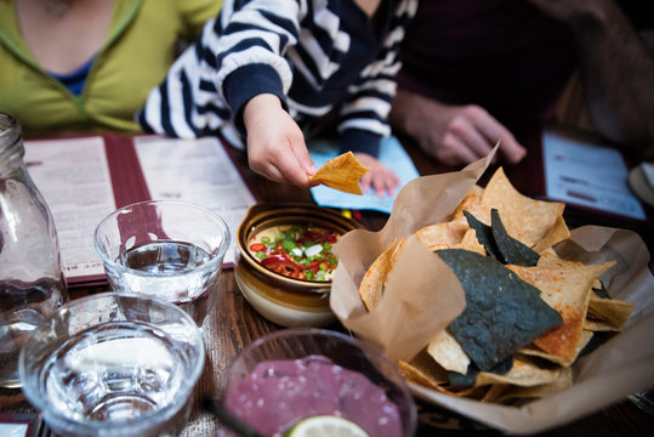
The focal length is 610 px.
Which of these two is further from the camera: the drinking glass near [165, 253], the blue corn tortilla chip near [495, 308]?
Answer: The drinking glass is further.
